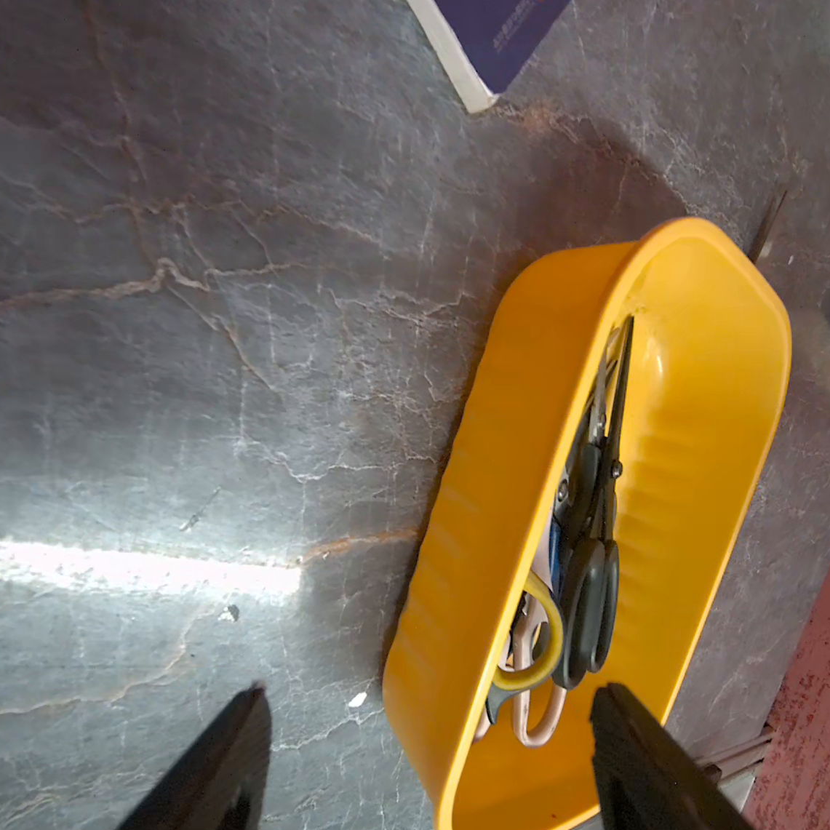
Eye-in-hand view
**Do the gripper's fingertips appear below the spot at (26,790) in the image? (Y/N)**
N

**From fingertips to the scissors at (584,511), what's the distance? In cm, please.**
16.6 cm

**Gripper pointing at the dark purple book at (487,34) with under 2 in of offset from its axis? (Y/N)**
N

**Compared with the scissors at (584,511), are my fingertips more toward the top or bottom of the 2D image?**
bottom

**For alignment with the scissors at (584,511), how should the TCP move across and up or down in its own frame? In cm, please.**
right 7.6 cm, then down 5.4 cm

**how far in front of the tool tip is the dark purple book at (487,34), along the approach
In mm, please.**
134 mm

